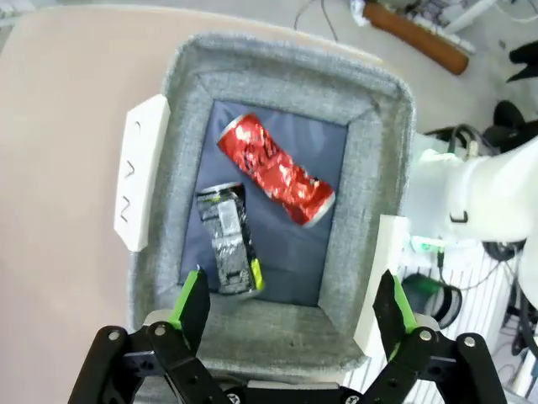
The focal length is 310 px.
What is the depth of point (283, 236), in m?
0.33
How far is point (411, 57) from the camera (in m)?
1.28
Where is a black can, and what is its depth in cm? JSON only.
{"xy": [229, 240], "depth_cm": 28.5}
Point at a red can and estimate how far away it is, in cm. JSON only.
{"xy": [276, 168], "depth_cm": 29.4}
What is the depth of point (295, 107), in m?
0.32
